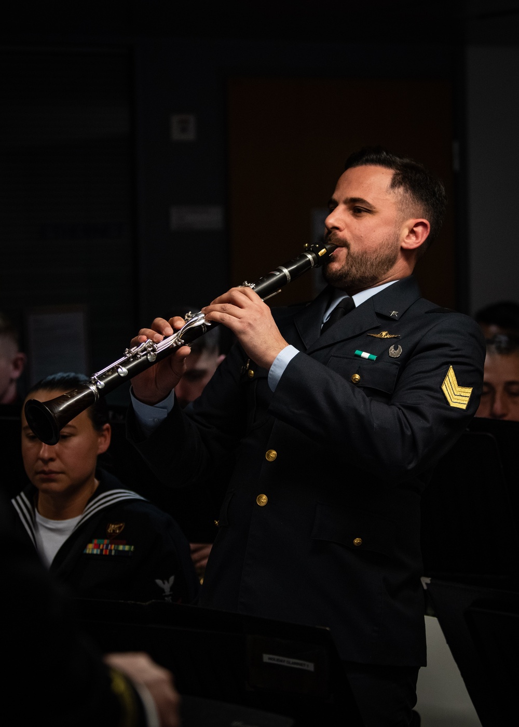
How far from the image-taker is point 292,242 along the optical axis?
9.70 m

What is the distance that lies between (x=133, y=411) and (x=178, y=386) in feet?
9.40

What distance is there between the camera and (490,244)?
10.0 meters

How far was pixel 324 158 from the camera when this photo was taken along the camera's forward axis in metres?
9.73

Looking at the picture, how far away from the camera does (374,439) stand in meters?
3.11

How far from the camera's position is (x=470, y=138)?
9.95m

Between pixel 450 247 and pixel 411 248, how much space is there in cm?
621

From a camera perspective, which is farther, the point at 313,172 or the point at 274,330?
the point at 313,172

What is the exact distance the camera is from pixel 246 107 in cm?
956

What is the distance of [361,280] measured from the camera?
378 centimetres

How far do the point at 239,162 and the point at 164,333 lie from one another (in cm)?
596

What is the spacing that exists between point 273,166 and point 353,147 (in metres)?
0.50

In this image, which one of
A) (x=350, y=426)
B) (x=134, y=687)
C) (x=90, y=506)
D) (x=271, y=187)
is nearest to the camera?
(x=134, y=687)

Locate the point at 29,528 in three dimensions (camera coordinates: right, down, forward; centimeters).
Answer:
(-64, 46, 482)

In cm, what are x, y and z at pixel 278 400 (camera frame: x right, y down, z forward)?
(4, 7, 325)

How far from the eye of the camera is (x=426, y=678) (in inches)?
167

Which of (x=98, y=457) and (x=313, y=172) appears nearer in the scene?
(x=98, y=457)

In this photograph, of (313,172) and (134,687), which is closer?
(134,687)

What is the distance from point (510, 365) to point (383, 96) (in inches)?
160

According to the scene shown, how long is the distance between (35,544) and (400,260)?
58.9 inches

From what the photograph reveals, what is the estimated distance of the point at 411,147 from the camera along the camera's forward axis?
32.3 feet

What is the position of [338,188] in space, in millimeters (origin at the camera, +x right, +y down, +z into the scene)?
(180, -400, 3924)

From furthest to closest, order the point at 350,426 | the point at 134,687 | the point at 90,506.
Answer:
the point at 90,506, the point at 350,426, the point at 134,687
